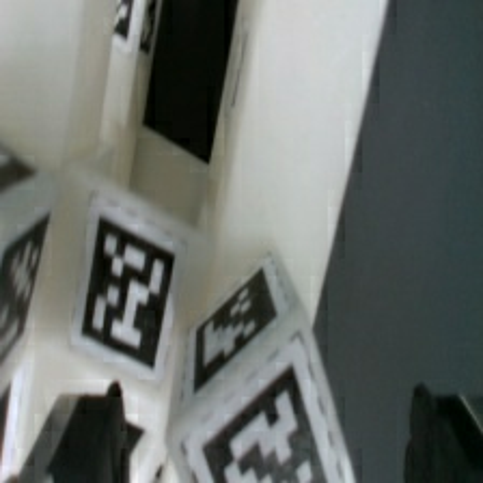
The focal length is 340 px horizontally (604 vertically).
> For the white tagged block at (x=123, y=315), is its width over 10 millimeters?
Yes
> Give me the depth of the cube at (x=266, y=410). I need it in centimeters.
Somewhere near 6.4 centimeters.
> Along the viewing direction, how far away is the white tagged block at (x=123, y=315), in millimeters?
Roughly 90 millimeters from the viewpoint.
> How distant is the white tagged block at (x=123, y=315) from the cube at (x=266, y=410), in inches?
Around 1.7 inches, point to point.
